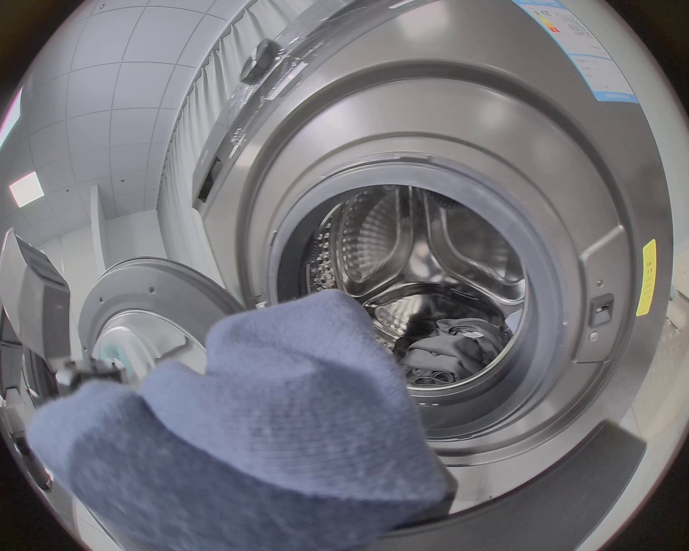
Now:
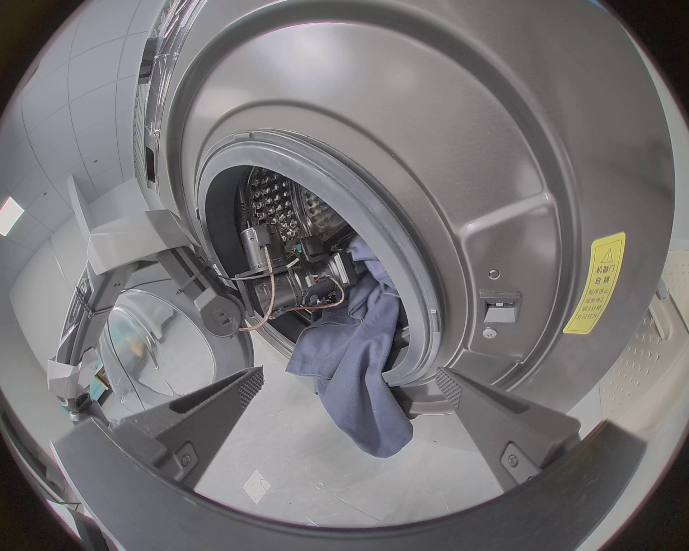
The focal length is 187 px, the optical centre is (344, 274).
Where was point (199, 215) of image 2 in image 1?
[275, 240]
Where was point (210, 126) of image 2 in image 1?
[348, 141]
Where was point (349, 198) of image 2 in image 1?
[522, 229]
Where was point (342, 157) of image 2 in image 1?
[517, 197]
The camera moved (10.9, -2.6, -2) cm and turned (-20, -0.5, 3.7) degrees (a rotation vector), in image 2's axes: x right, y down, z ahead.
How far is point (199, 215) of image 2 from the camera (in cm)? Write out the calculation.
In image 1: (275, 240)
Lens distortion: too large to triangulate
Depth ≈ 19.5 cm
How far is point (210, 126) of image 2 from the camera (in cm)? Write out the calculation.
In image 1: (348, 141)
Lens distortion: too large to triangulate
Depth ≈ 10.9 cm
